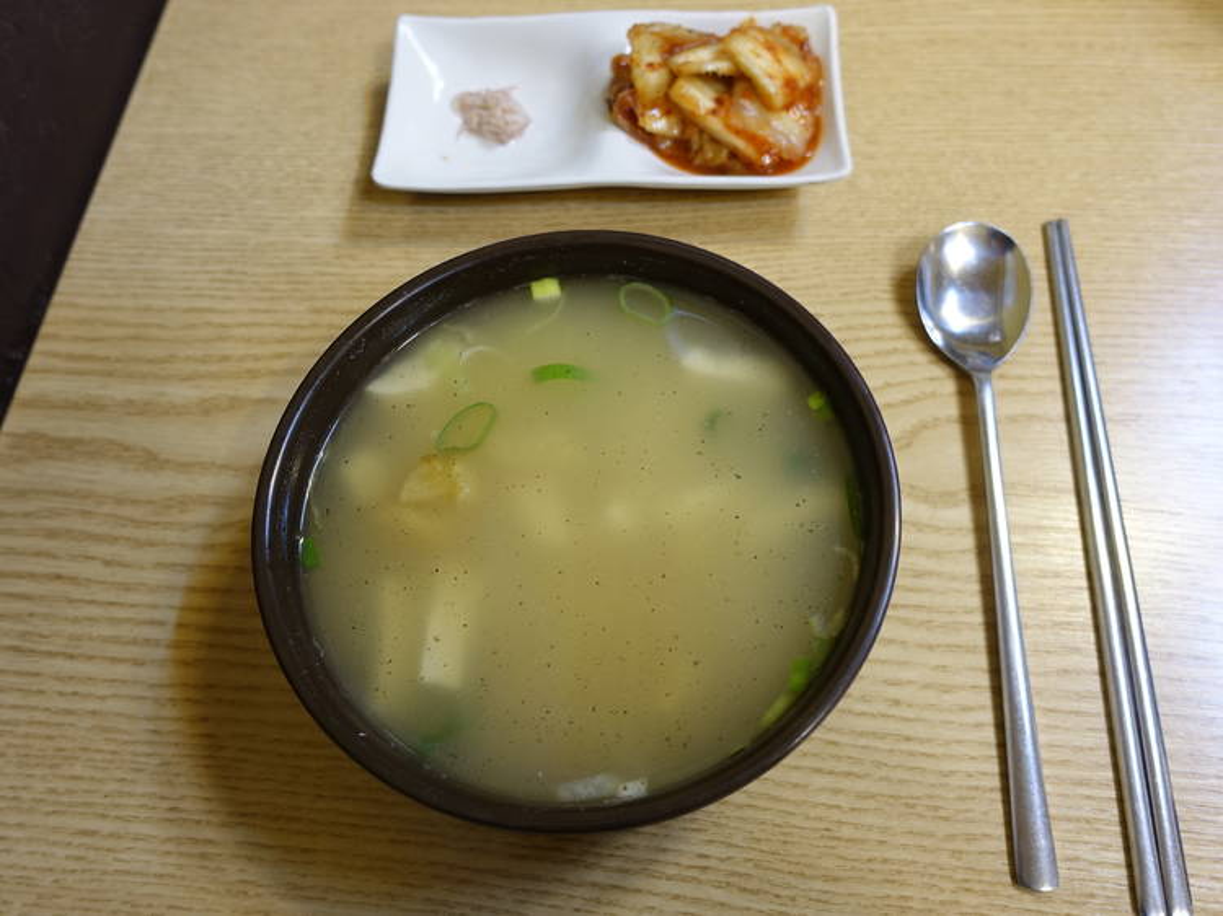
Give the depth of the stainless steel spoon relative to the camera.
36.1 cm.
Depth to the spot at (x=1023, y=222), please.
38.6 cm.
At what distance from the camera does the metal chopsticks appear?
32.4 cm.
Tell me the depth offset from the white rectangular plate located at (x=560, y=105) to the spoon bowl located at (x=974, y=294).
-6.4 cm.
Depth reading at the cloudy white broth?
31.5 cm.
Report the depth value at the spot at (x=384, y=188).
39.8 cm.
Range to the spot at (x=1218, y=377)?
36.1 cm.
